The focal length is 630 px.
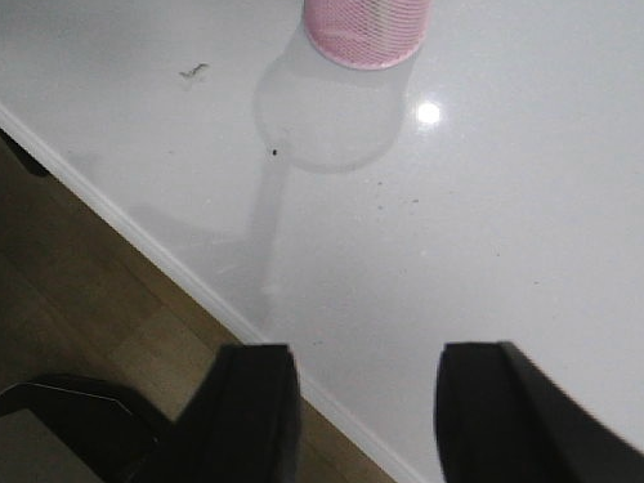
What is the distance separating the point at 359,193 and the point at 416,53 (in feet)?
0.349

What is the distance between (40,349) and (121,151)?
0.883 metres

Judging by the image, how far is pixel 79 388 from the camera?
1112 millimetres

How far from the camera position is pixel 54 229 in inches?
47.80

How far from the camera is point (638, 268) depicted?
1.165 feet

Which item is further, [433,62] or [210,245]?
[433,62]

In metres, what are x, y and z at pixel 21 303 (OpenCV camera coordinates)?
(-0.533, 0.109, 1.167)

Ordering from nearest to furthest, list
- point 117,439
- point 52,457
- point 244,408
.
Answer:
point 244,408 → point 52,457 → point 117,439

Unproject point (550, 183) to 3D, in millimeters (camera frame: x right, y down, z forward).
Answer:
(137, -35, 373)

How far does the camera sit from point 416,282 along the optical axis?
350 mm

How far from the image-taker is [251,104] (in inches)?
15.23

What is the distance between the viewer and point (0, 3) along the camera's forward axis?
1.338ft

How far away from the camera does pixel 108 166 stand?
371mm

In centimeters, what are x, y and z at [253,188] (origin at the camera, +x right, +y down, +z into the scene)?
(-4.0, -3.1, 36.8)

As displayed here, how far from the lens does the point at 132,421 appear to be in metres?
1.055

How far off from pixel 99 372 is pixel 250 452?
3.688 feet

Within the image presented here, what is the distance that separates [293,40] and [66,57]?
13.9 cm

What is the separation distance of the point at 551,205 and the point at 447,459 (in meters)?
0.294

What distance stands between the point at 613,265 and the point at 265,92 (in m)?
0.229

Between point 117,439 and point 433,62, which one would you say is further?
point 117,439

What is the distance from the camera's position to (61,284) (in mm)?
1180

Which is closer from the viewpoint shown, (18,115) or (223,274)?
(223,274)

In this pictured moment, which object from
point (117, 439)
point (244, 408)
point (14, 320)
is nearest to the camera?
point (244, 408)
